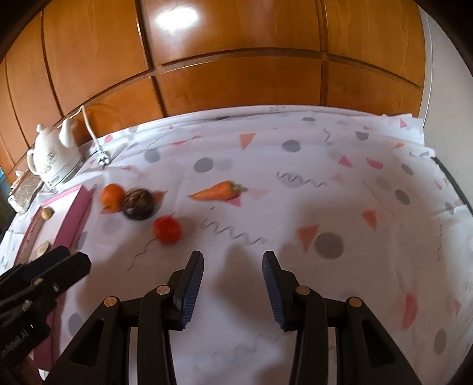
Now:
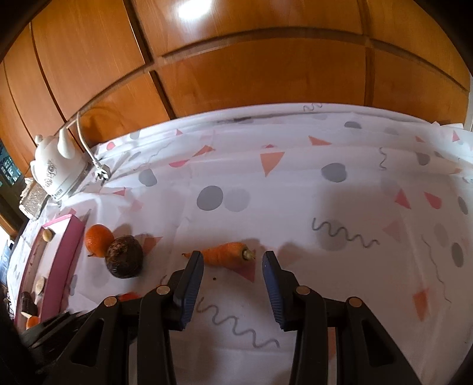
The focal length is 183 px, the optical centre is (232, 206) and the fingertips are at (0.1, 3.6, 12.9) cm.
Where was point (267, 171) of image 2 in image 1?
[244, 146]
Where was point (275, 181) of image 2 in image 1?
[249, 152]
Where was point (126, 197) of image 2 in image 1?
[133, 170]
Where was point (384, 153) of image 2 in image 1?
[328, 132]
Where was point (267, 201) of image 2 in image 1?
[245, 164]
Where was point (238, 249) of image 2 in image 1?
[228, 185]
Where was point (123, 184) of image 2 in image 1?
[128, 162]
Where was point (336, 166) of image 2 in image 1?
[292, 143]
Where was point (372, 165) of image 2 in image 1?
[320, 142]
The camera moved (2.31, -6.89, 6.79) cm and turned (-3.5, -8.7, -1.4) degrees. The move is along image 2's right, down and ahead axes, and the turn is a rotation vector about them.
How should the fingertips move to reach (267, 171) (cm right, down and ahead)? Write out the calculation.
Same point in image 1: (244, 146)
Lens distortion: too large to triangulate
Estimated depth: about 18.8 cm
Right of the camera: about 3.8 cm
Down from the camera: about -3.8 cm
Offset = (right, down, depth) - fingertips = (3.8, -3.8, 18.8) - (0.1, 3.6, 12.9) = (3.7, -7.4, 5.9) cm
Between the fingers? no
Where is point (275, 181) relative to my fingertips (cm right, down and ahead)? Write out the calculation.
Same point in image 1: (249, 152)
Lens distortion: small
Without the rotation = (249, 152) rotated by (3.5, 8.7, 1.4) degrees = (280, 139)
Disparity in y = 139 - 181 = -42 px
Pixels from centre = 139 - 206 = -67 px
Depth = (focal length * move down - pixels from centre * move ahead) / disparity = (183 * (-6.89) - (-67) * 6.79) / (-42) = (-1260.87 - (-454.93)) / (-42) = -805.94 / (-42) = 19.2 cm
Right of the camera = (x - centre x) * depth / focal length = (275 - 232) * 19.2 / 183 = 4.5 cm
Down from the camera = (y - centre y) * depth / focal length = (181 - 206) * 19.2 / 183 = -2.6 cm
Offset = (right, down, depth) - fingertips = (4.5, -2.6, 19.2) - (0.1, 3.6, 12.9) = (4.4, -6.2, 6.3) cm
Between the fingers? no
